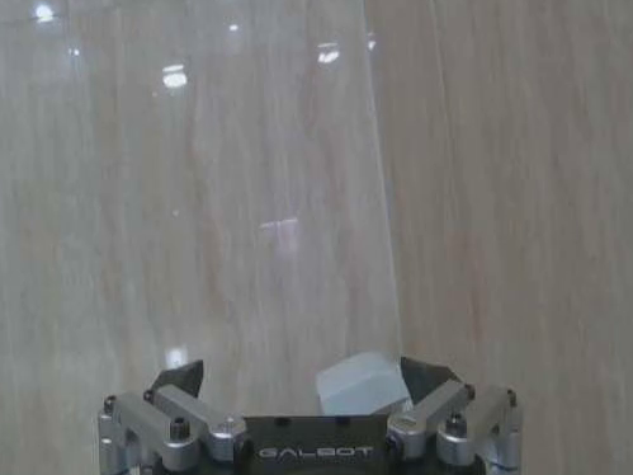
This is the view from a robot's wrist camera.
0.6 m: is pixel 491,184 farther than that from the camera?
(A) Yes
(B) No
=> (B)
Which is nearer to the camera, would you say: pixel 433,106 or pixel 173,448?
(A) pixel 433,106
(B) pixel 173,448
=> (B)
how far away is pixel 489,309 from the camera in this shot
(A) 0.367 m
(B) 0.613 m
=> (A)
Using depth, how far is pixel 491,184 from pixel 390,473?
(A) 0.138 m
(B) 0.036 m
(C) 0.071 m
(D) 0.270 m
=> (D)
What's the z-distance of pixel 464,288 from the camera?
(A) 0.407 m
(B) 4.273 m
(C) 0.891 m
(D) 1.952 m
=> (A)
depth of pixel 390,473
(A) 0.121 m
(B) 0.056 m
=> (A)
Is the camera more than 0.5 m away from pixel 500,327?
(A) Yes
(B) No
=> (B)
